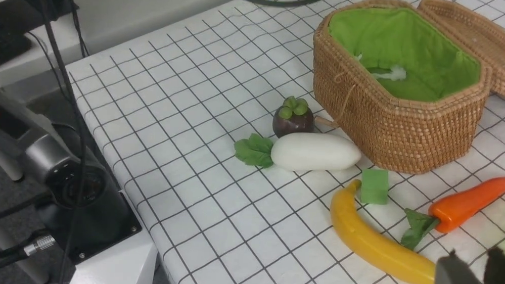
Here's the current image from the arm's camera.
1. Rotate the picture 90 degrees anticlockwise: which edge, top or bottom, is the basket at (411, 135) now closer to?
top
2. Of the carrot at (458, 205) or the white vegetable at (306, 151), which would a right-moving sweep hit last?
the carrot
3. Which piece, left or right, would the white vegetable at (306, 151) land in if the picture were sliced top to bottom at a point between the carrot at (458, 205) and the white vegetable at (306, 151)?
left
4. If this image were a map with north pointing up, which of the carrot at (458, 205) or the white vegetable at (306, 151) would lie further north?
the white vegetable
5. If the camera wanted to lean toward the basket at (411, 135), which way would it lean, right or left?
right
